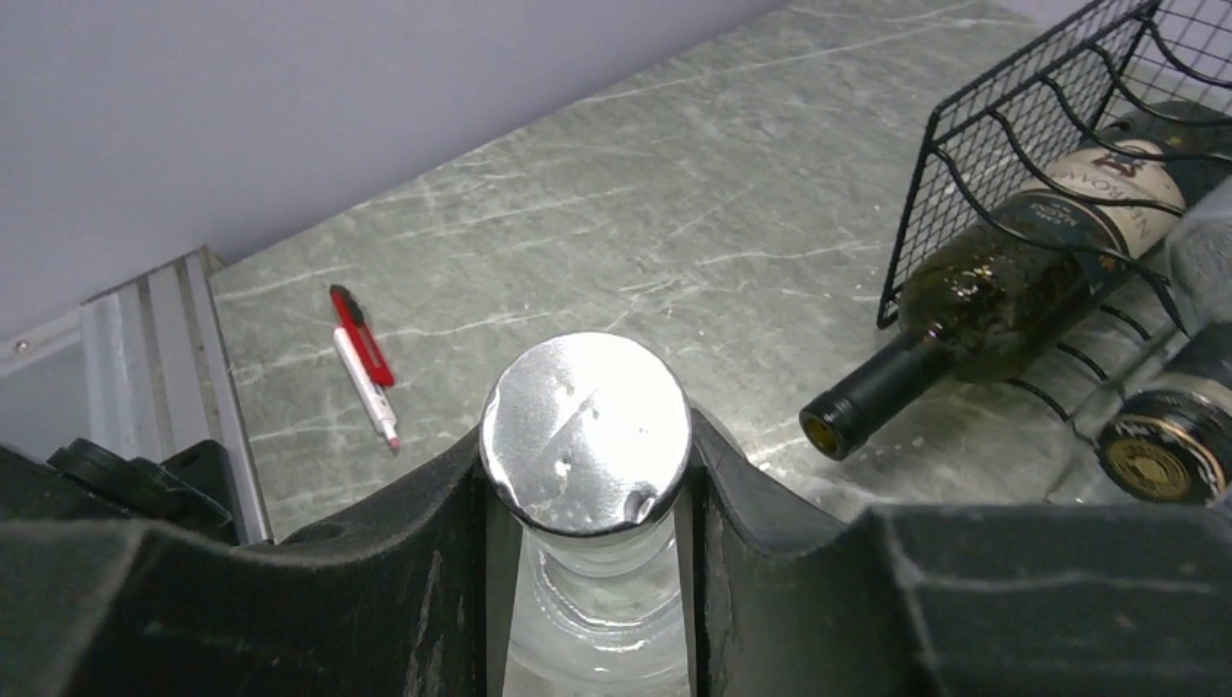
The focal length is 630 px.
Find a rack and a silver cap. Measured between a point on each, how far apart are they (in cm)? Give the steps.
Rack: pixel (1144, 71), depth: about 48.7 cm
Silver cap: pixel (583, 429), depth: about 9.8 cm
Gap in the image plane: about 46.9 cm
Depth gap = 48.7 - 9.8 = 38.9 cm
Distance = sqrt(gap in the image plane^2 + depth gap^2) = sqrt(46.9^2 + 38.9^2) = 60.9 cm
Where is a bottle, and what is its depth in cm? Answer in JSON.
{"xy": [998, 294], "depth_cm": 29.8}
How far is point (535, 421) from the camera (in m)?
0.099
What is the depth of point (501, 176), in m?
0.511
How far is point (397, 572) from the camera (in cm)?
6.4
